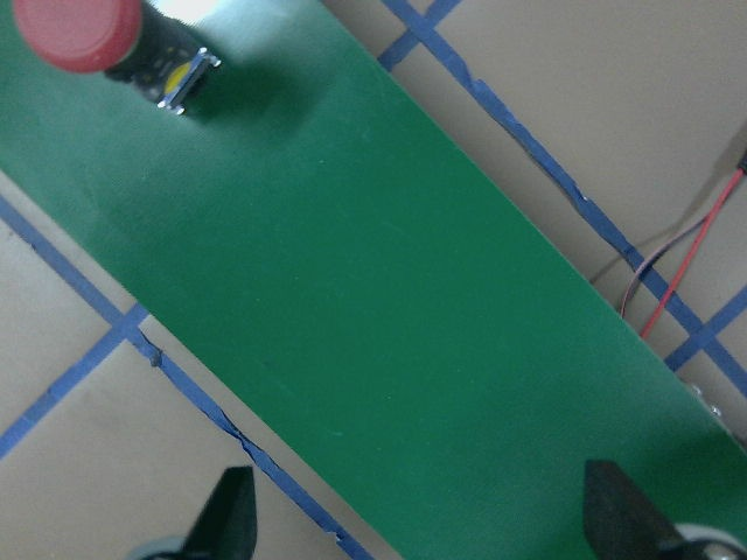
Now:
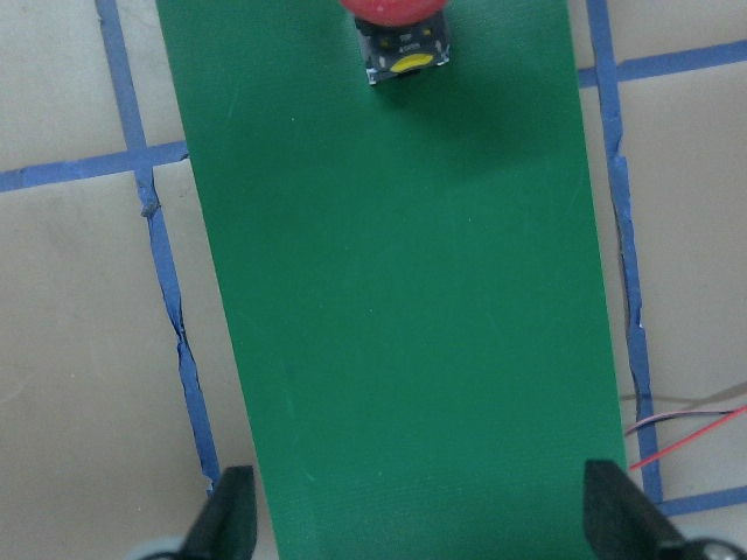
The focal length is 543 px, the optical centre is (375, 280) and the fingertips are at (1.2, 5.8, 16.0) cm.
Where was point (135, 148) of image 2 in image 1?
[117, 321]
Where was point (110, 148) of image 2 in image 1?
[99, 333]
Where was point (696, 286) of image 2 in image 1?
[609, 140]
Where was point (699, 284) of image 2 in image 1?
[610, 137]
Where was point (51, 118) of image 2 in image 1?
[44, 339]
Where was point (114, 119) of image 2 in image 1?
[88, 310]
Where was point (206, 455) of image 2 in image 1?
[318, 516]
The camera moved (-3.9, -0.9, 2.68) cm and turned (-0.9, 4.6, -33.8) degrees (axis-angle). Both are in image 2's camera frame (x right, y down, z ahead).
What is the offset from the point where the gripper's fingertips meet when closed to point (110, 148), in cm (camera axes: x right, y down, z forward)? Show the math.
Same point in image 1: (99, 333)
Lens distortion: small
With the camera's turn undone = (99, 333) rotated by (0.9, -4.6, 33.8) degrees = (64, 144)
Disparity in x = 64 - 110 = -46 px
Pixels from centre = 64 - 375 = -311 px
Depth = (focal length × move right - pixels from centre × move ahead) / disparity = (543 × (-3.9) - (-311) × 2.68) / (-46) = (-2117.7 - (-833.48)) / (-46) = -1284.22 / (-46) = 27.9 cm
Right of the camera = (x - centre x) × depth / focal length = (110 - 375) × 27.9 / 543 = -13.6 cm
Down from the camera = (y - centre y) × depth / focal length = (148 - 280) × 27.9 / 543 = -6.8 cm
Offset = (right, down, depth) - fingertips = (-13.6, -6.8, 27.9) - (1.2, 5.8, 16.0) = (-14.8, -12.6, 11.9) cm
Between the fingers? no
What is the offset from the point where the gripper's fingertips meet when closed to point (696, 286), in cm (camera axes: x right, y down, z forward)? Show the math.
Same point in image 1: (609, 140)
Lens distortion: small
With the camera's turn undone = (609, 140) rotated by (0.9, -4.6, 33.8) degrees = (600, 273)
Disparity in x = 600 - 696 = -96 px
Pixels from centre = 600 - 375 = 225 px
Depth = (focal length × move right - pixels from centre × move ahead) / disparity = (543 × (-3.9) - 225 × 2.68) / (-96) = (-2117.7 - 603) / (-96) = -2720.7 / (-96) = 28.3 cm
Right of the camera = (x - centre x) × depth / focal length = (696 - 375) × 28.3 / 543 = 16.7 cm
Down from the camera = (y - centre y) × depth / focal length = (286 - 280) × 28.3 / 543 = 0.3 cm
Offset = (right, down, depth) - fingertips = (16.7, 0.3, 28.3) - (1.2, 5.8, 16.0) = (15.5, -5.5, 12.3) cm
Between the fingers? no
